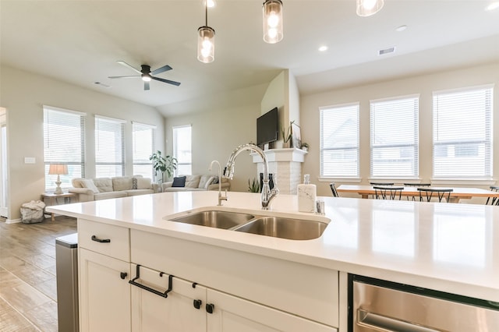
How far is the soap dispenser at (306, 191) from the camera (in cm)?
117.3
